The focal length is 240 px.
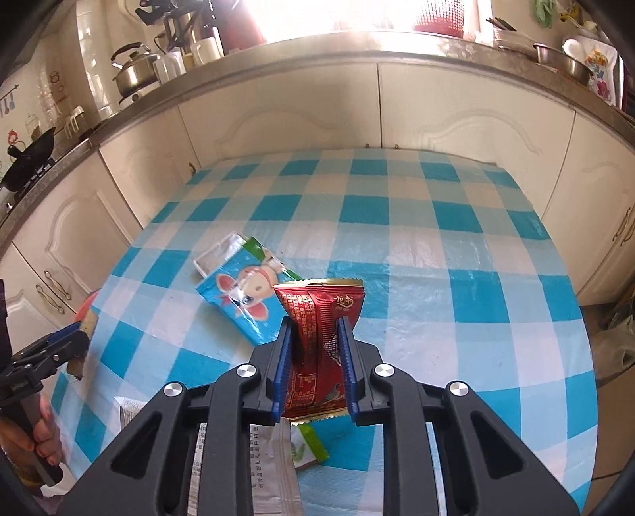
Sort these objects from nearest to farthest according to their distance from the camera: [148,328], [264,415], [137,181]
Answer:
[264,415] → [148,328] → [137,181]

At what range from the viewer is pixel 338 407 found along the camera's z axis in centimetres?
11.4

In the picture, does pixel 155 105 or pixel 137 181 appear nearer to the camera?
pixel 155 105

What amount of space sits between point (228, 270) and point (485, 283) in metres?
0.237

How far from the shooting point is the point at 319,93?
337 millimetres

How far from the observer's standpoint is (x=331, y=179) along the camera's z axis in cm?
33.2

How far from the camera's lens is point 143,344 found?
0.605 ft

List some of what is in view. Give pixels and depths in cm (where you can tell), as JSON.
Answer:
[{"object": "silver foil tray", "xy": [216, 254], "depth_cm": 24.2}, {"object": "white printed packet", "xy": [273, 468]}, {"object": "blue cartoon packet", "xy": [238, 302], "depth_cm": 18.9}, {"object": "red wrapper", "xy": [317, 341], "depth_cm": 10.8}, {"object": "checked desk", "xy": [436, 254], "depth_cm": 21.7}]

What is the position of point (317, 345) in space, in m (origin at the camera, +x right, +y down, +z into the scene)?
(-0.001, 0.038, 0.108)

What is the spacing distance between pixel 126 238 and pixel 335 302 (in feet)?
2.929

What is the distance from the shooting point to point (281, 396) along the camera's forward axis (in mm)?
73

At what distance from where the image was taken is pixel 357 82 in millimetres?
310

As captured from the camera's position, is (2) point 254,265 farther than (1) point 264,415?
Yes

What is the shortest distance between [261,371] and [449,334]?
0.146 metres

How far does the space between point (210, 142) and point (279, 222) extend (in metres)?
0.325

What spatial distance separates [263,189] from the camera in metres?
0.339

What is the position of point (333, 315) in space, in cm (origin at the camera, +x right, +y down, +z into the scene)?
(0.7, 2.4, 11.2)

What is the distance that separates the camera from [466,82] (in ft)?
0.837
